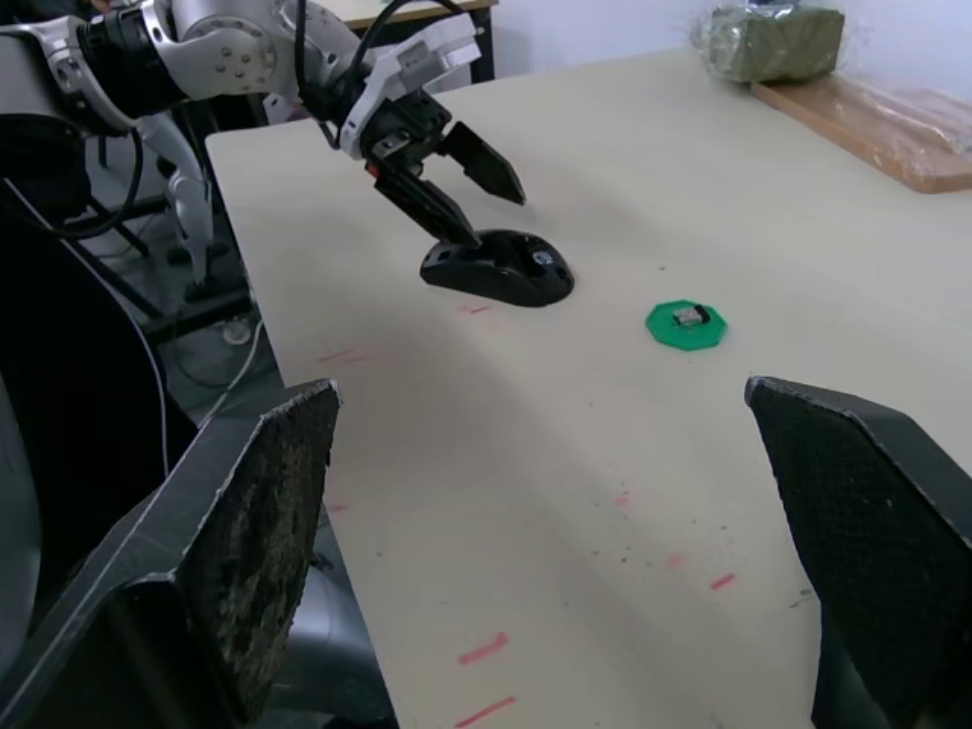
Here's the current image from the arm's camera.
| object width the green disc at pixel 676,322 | 4.6cm. |
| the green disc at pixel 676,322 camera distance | 37.4cm. |
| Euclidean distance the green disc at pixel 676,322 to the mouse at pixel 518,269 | 10.8cm. |
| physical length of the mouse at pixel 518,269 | 10.4cm. |
